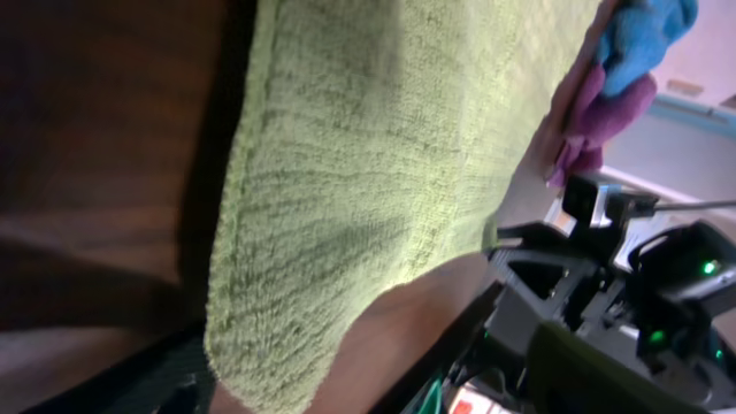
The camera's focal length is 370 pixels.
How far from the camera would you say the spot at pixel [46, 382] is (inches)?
2.8 in

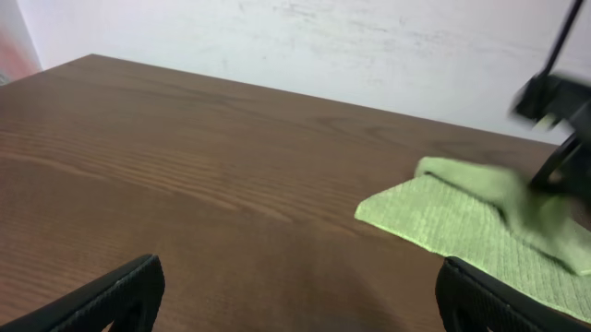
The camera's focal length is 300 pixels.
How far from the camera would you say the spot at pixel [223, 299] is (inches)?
9.9 in

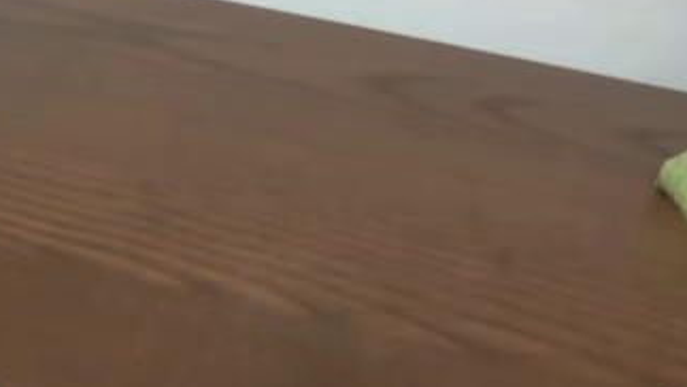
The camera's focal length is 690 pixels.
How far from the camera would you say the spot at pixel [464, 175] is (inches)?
17.7 in

